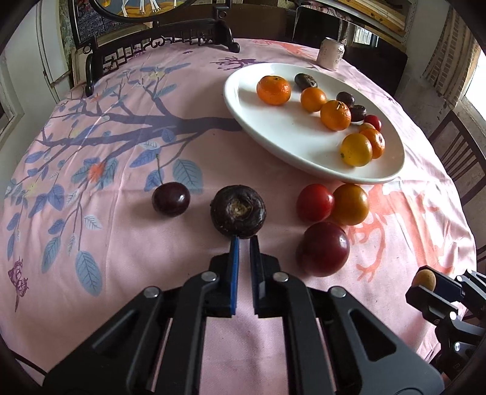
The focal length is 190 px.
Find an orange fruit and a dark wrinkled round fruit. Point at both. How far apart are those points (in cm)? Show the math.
Orange fruit: at (274, 89), depth ≈ 20.3 cm
Dark wrinkled round fruit: at (238, 213), depth ≈ 12.8 cm
Offset in the image plane ≈ 14.6 cm
Depth offset = 20.3 − 12.8 = 7.5 cm
Distance = √(offset in the image plane² + depth offset²) = √(14.6² + 7.5²) = 16.4 cm
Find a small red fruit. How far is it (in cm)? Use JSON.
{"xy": [314, 200], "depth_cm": 13.7}
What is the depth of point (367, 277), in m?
0.125
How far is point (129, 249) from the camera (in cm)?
12.3
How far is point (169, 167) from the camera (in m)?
0.167
